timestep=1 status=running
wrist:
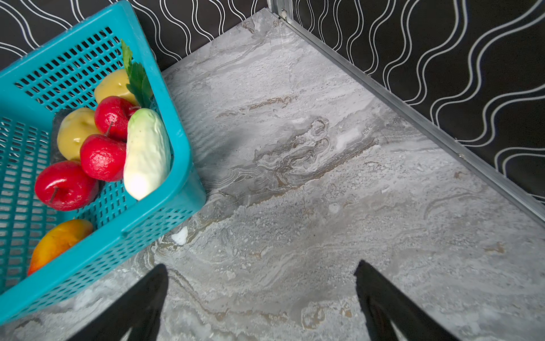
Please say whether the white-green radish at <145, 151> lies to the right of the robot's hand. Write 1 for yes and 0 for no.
0

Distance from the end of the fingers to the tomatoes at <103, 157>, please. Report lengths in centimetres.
24.9 centimetres.

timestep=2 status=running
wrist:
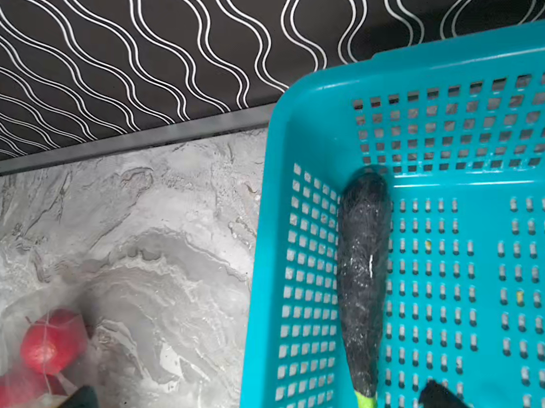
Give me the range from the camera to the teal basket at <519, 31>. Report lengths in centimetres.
16.2 centimetres.

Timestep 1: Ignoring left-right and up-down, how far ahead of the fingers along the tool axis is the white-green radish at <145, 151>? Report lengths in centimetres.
15.3 centimetres.

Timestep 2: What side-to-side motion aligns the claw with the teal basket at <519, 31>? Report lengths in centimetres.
13.1 centimetres right.

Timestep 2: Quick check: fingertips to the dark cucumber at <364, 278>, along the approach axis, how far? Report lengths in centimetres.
12.7 centimetres.

